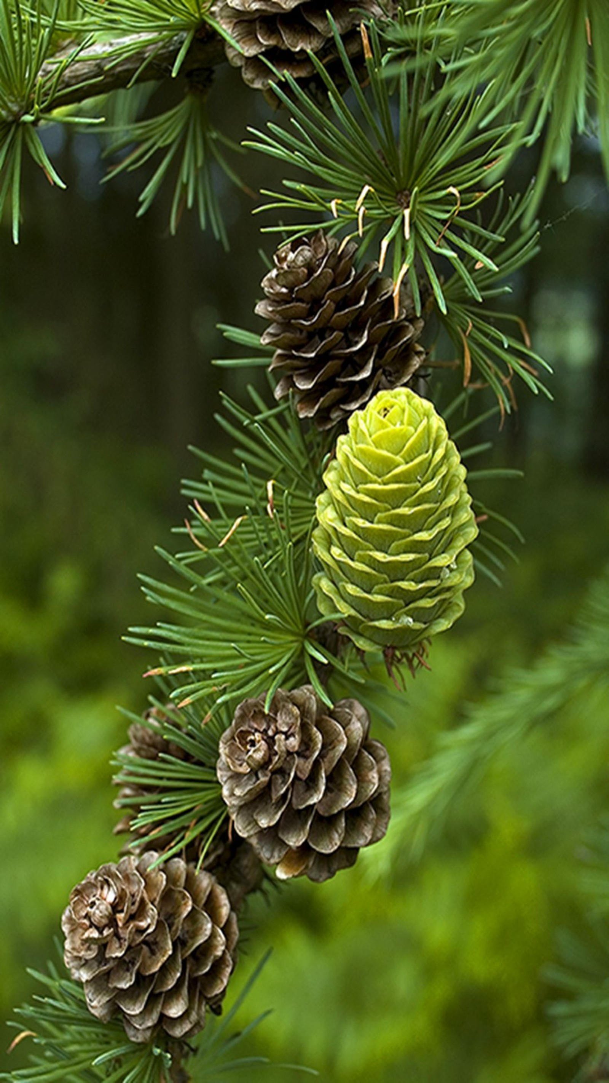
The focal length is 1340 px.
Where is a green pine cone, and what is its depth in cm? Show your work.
Pixel: (395, 526)
Opposite edges: (391, 646), (399, 388)
Apparent size = sqrt((399 - 391)^2 + (646 - 388)^2) = 258 px
Actual size ≈ 3.2 cm
Depth = focal length * actual size / apparent size = 1340 * 3.2 / 258 = 16.6 cm
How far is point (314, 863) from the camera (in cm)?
17.4
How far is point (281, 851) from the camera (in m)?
0.173
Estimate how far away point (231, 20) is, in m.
0.181
